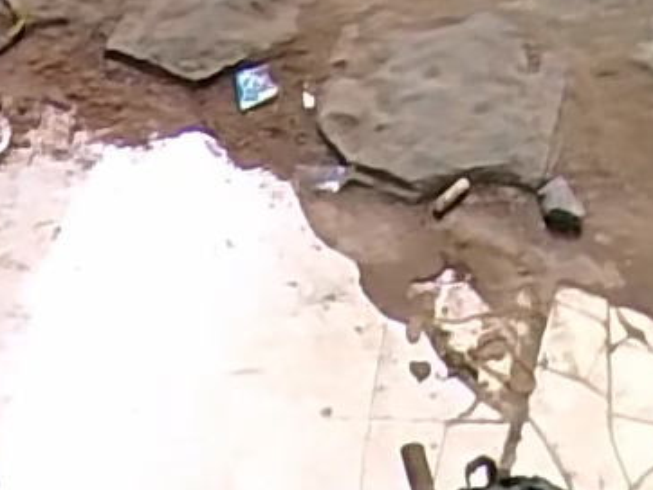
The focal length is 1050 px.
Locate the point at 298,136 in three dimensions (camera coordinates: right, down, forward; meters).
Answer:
(-0.021, -0.080, 0.765)

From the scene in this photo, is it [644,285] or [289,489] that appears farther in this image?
[644,285]

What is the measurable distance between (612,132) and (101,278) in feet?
1.314

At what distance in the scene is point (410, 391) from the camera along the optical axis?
2.257 ft

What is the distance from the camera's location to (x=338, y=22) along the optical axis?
0.804 metres

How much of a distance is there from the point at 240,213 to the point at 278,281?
0.058m

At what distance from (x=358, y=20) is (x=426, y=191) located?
0.500 feet

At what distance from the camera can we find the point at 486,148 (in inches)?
30.04

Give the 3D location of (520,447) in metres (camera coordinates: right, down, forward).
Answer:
(0.119, 0.124, 0.680)

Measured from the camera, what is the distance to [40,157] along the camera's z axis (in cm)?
72.7

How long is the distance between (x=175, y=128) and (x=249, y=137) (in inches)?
2.16

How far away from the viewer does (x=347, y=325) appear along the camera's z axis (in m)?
0.706

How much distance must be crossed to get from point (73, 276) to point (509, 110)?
0.339m

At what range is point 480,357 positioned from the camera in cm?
70.9

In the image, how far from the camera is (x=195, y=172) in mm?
743

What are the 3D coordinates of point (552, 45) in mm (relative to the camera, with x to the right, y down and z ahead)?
(177, -157, 826)

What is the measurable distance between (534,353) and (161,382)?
247 millimetres

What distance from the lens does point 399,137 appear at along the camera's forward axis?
751 millimetres

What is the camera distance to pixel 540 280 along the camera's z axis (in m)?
0.741
